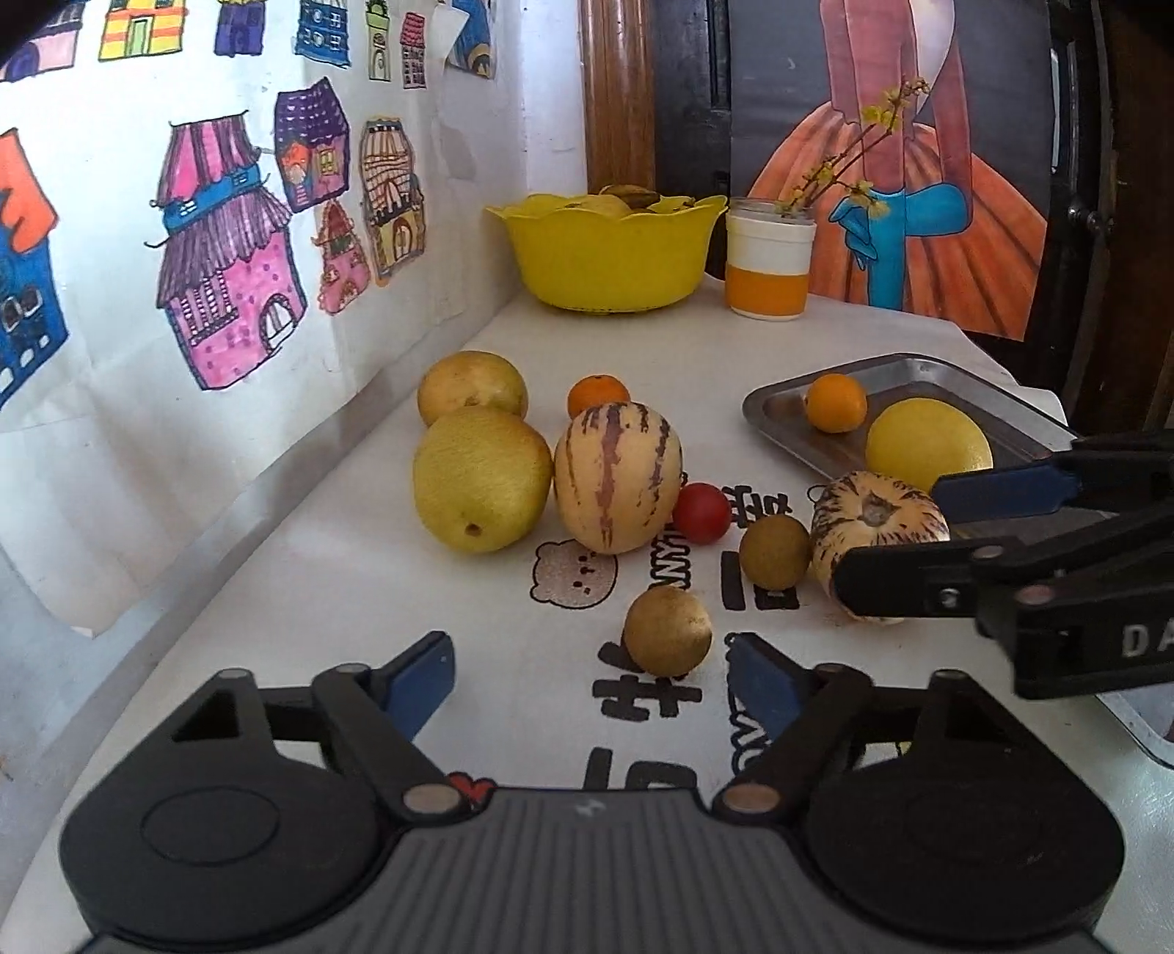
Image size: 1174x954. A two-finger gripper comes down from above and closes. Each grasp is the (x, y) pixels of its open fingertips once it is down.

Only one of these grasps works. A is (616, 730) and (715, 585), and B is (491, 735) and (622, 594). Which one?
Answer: A

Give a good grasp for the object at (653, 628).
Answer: [[591, 638], [740, 654]]

